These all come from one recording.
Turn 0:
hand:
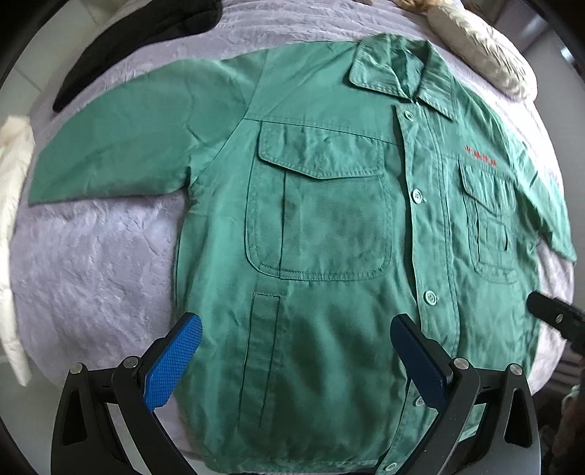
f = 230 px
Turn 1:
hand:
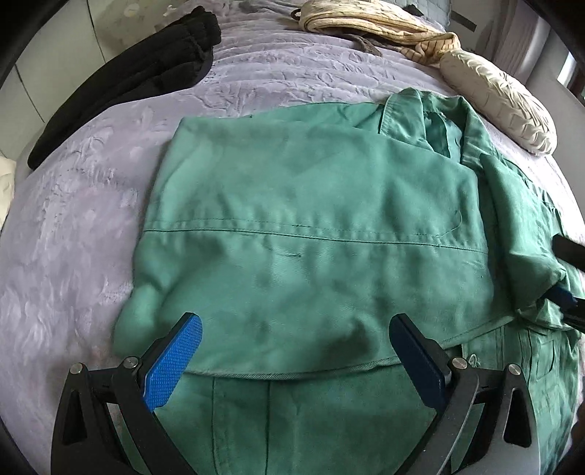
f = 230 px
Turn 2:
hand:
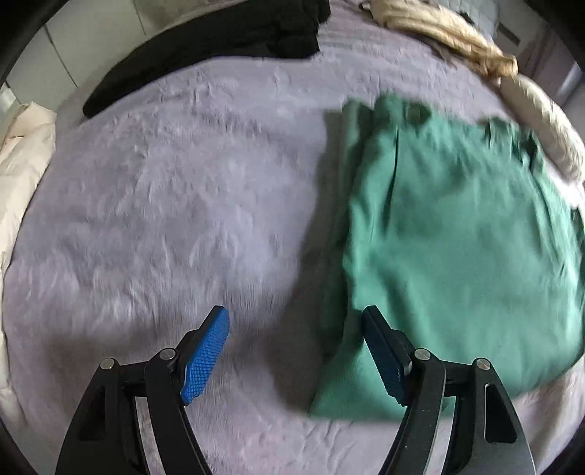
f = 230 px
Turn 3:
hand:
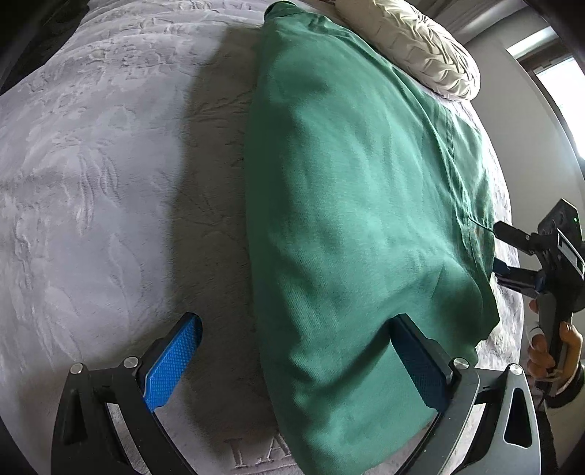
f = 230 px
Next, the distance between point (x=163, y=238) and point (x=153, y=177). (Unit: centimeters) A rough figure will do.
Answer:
5 centimeters
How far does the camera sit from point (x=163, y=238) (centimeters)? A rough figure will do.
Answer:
13 centimeters
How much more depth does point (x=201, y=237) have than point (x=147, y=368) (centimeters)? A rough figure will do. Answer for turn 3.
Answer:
8 centimeters
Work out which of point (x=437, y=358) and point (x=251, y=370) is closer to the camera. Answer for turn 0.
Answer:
Point (x=437, y=358)
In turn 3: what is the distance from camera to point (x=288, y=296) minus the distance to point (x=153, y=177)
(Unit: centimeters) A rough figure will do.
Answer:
-3 centimeters
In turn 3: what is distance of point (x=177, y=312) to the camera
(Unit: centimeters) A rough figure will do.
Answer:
13 centimeters
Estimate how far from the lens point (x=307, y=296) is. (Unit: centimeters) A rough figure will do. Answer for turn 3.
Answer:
10 centimeters
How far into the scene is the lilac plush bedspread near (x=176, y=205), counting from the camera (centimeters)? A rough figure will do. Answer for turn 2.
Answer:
18 centimeters
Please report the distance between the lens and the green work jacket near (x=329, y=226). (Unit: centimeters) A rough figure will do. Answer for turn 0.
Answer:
22 centimeters
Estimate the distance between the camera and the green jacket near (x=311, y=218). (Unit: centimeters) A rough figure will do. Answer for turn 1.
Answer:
19 centimeters
